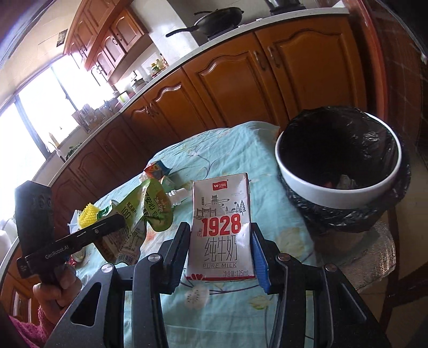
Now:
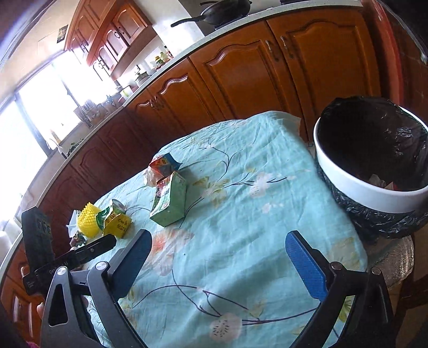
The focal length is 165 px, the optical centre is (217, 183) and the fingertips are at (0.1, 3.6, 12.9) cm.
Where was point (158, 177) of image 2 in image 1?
[151, 180]
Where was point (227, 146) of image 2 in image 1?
[210, 153]
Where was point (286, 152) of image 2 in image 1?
[255, 159]
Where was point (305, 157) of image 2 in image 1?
[270, 163]
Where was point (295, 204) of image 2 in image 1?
[255, 201]
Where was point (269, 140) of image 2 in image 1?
[243, 149]
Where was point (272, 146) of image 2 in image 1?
[245, 154]
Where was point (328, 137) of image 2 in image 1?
[291, 146]
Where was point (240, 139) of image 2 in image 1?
[221, 148]
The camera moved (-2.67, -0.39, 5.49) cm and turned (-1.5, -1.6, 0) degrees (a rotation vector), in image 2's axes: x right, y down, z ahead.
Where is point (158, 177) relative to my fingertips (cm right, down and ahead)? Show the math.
Same point in image 1: (151, 180)
Lens distortion: small
Without the rotation = (151, 180) rotated by (1.5, 1.6, 0) degrees = (156, 176)
Parallax in x = 156 - 158 = -2 px, too small to triangulate
Estimated depth ≈ 32.1 cm
Right of the camera ≈ -12.0 cm
Down from the camera ≈ -1.4 cm
Offset = (right, down, depth) - fingertips = (-12.0, -1.4, 32.1) - (0.1, 3.6, 12.9) = (-12.1, -5.0, 19.2) cm
Between the fingers? no
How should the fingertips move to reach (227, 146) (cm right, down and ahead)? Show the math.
Same point in image 1: (210, 153)
Lens distortion: too large to triangulate
Estimated depth ≈ 32.2 cm
Right of the camera ≈ 2.1 cm
Down from the camera ≈ -7.5 cm
Offset = (right, down, depth) - fingertips = (2.1, -7.5, 32.2) - (0.1, 3.6, 12.9) = (2.0, -11.1, 19.3) cm
Between the fingers? no
